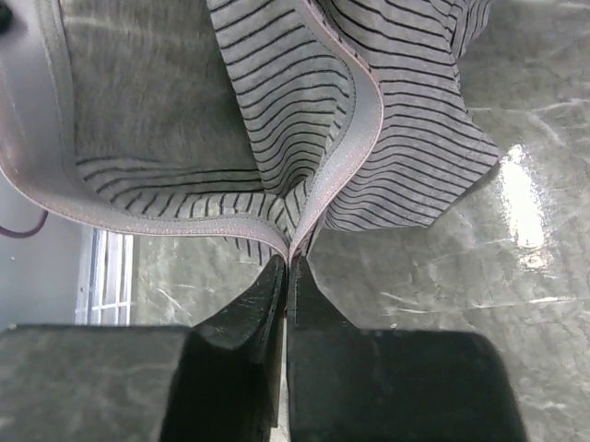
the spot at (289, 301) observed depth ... 9.7 centimeters
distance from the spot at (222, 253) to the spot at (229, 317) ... 24.0 centimeters
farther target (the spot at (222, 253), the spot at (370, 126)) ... The spot at (222, 253)
